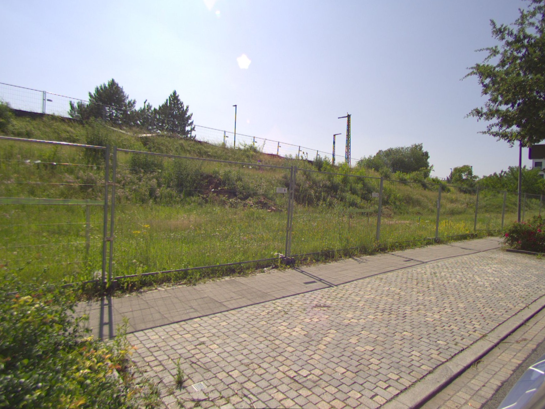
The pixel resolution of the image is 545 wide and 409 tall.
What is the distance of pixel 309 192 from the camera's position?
22.5 m

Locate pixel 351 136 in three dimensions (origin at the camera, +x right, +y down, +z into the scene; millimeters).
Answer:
(15138, -12586, 65050)

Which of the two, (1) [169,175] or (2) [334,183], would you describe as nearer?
(1) [169,175]

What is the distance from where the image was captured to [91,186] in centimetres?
1243

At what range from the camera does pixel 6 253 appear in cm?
510

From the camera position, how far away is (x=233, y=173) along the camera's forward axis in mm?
19666

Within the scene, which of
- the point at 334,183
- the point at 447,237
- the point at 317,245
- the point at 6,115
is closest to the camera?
the point at 317,245

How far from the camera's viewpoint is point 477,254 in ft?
30.6

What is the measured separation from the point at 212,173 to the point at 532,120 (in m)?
14.9

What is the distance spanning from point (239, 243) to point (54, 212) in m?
5.42

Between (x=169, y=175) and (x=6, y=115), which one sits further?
(x=6, y=115)

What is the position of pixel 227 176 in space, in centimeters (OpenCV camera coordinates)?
(-261, -153, 1937)

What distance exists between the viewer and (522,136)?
1169 centimetres

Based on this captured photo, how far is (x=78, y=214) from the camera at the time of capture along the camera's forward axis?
32.0 feet

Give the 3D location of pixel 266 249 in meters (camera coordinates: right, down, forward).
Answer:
(-0.13, 0.97, 7.62)

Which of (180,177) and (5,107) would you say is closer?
(180,177)

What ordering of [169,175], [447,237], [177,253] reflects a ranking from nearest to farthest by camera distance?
[177,253]
[447,237]
[169,175]

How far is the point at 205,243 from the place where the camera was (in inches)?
296

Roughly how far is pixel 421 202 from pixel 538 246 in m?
23.8

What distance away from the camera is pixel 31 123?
62.9 ft

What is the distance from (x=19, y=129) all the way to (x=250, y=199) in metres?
12.9

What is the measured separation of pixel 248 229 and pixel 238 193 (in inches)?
316

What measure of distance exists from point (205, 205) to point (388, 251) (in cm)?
903
